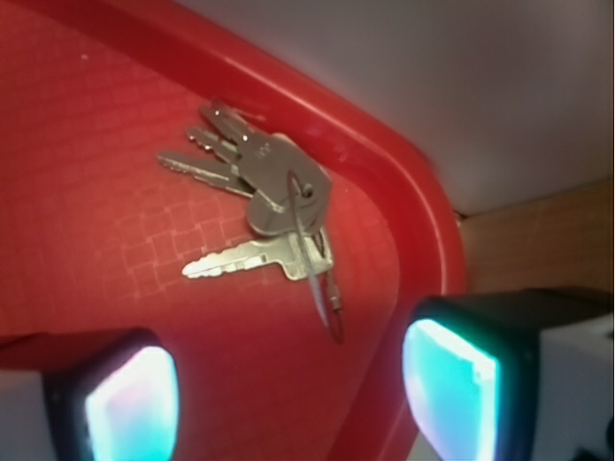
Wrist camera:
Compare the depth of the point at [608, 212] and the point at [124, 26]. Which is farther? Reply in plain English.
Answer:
The point at [124, 26], by depth.
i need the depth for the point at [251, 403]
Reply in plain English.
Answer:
0.104 metres or so.
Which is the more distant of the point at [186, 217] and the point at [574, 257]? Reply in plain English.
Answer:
The point at [186, 217] is more distant.
